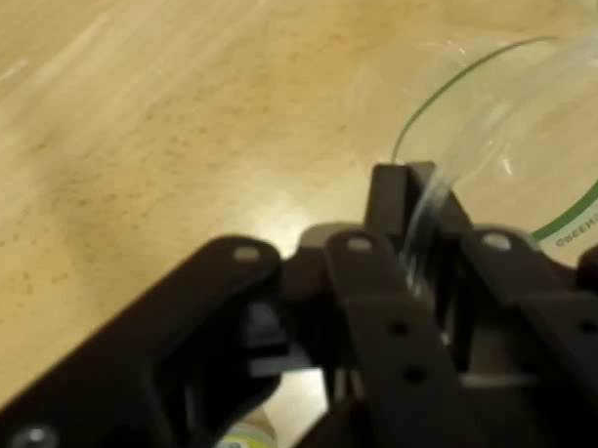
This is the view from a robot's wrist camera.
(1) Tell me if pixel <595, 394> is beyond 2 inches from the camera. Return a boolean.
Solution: true
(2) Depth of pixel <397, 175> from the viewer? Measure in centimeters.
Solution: About 15.9 centimeters.
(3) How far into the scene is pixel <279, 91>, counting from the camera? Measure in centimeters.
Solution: Close to 31.8 centimeters.
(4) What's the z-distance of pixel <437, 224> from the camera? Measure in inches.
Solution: 5.5 inches or so.
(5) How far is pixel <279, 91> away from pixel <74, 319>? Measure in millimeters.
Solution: Estimated: 153 millimeters.
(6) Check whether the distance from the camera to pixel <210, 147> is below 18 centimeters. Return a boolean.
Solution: false
